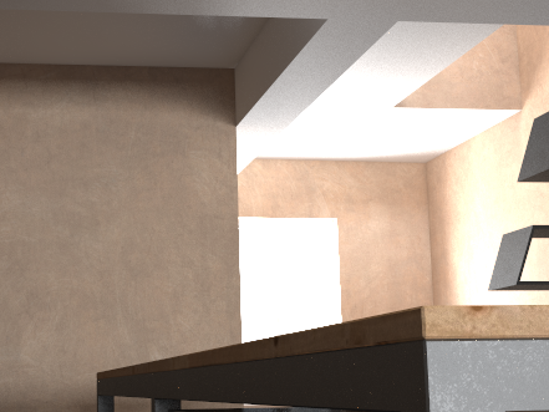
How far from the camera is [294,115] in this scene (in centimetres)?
572

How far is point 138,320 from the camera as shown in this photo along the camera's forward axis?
5.63 meters

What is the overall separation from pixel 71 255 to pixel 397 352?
489cm

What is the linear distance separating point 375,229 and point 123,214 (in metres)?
3.25

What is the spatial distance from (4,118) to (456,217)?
376 centimetres

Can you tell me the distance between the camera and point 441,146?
8.17 meters

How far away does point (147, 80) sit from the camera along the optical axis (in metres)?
5.85

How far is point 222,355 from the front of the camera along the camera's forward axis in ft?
5.07

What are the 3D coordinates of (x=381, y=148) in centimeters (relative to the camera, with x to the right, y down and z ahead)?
(78, -42, 819)

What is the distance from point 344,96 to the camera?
6662mm

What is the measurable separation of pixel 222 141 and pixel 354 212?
2818mm

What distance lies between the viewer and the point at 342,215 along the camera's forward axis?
8507 mm

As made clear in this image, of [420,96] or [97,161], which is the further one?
[420,96]

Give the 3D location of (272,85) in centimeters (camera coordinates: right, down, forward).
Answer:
(-1, -56, 513)

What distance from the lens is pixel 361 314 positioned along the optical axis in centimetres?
842

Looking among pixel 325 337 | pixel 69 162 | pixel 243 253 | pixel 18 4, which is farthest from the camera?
pixel 243 253

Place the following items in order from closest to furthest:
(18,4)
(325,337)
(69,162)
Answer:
(325,337) → (18,4) → (69,162)

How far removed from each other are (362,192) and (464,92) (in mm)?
1677

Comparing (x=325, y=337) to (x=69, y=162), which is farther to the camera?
(x=69, y=162)

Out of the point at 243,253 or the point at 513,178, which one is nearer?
the point at 513,178

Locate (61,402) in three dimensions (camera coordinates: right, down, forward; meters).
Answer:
(-1.07, 0.99, 5.48)

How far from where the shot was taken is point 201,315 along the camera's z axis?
5713mm

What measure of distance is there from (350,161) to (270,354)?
738 centimetres
